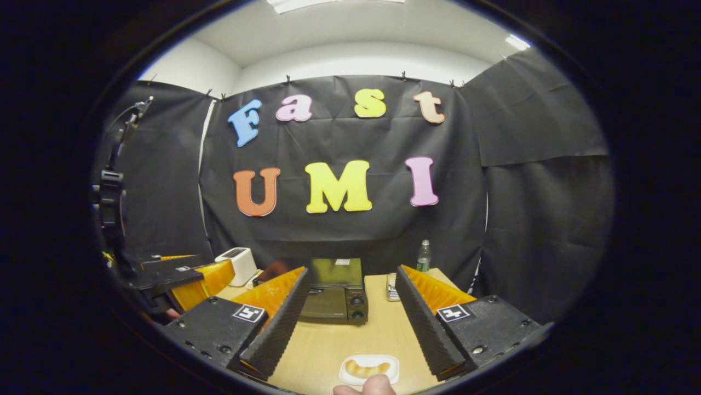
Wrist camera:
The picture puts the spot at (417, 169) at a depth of 0.941 meters.
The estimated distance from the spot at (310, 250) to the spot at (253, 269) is 0.348 meters.
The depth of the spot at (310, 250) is 0.925 meters.
